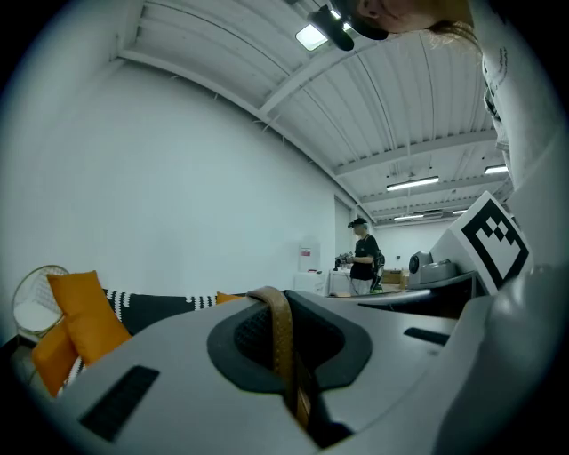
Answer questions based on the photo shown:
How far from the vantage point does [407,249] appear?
14.028ft

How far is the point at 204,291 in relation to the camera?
101.8 cm

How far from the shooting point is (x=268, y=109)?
1380 mm

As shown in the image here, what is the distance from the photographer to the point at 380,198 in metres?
3.613

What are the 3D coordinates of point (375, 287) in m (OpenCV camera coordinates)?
(1.241, 0.835, 1.566)

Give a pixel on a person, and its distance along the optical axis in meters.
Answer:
(363, 258), 1.627 meters

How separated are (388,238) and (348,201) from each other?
301.3cm

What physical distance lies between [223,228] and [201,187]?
1.426 feet

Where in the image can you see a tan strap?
(282, 342)

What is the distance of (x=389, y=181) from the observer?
2.915 m

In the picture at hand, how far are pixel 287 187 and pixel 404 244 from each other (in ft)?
18.117

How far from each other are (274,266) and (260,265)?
19.9cm

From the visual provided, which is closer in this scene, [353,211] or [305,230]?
[305,230]

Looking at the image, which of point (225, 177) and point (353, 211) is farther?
point (353, 211)

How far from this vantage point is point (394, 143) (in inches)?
69.10

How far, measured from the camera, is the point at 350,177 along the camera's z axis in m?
2.998

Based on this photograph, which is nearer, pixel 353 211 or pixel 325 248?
pixel 325 248

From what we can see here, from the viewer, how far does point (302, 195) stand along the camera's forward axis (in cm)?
213.3

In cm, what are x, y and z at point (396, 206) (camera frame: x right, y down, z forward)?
(405.8, -74.6, 407.1)
